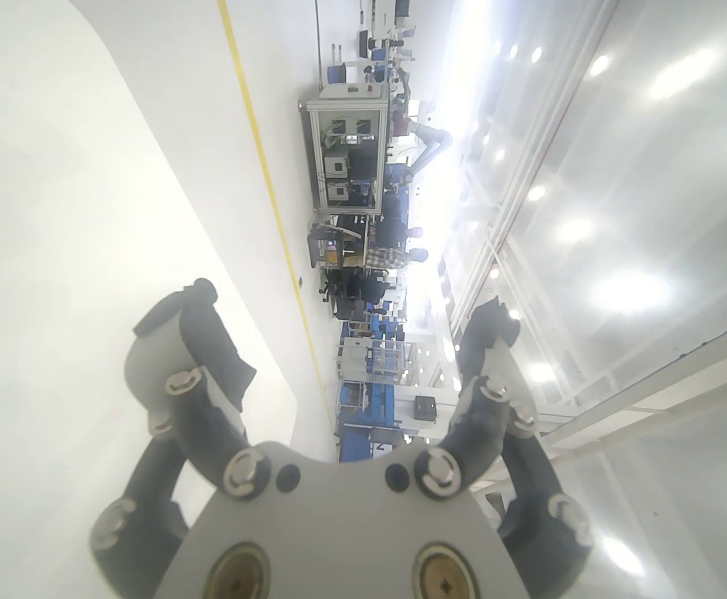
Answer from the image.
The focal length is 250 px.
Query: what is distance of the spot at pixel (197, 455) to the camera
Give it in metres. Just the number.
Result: 0.07
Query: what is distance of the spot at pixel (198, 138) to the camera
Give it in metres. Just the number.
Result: 1.25
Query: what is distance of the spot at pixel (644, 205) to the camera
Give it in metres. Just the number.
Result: 3.31
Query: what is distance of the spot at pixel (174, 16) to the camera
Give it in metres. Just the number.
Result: 1.08
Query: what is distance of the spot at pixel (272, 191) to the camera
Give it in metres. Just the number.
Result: 2.10
